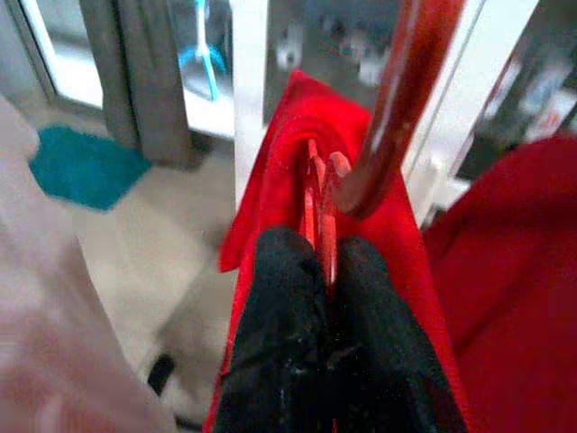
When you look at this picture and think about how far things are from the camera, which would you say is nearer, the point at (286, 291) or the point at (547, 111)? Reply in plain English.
Looking at the point at (286, 291) and the point at (547, 111), what sits nearer the lens is the point at (286, 291).
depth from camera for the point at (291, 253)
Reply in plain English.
In this image, the depth of the point at (291, 253) is roughly 7.5 cm.
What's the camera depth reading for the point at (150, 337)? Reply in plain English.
From the viewpoint of this photo, the point at (150, 337) is 87.1 cm away.
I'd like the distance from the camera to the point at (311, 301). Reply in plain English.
Seen from the camera, the point at (311, 301) lies at a depth of 6.4 cm.
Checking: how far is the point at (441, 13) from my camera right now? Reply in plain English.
The image puts the point at (441, 13) at a depth of 5.1 cm.
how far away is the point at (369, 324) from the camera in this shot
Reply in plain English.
The distance from the camera to the point at (369, 324) is 6.4 cm.
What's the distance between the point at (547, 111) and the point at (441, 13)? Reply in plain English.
The estimated distance from the point at (441, 13) to the point at (547, 111) is 62.1 cm.
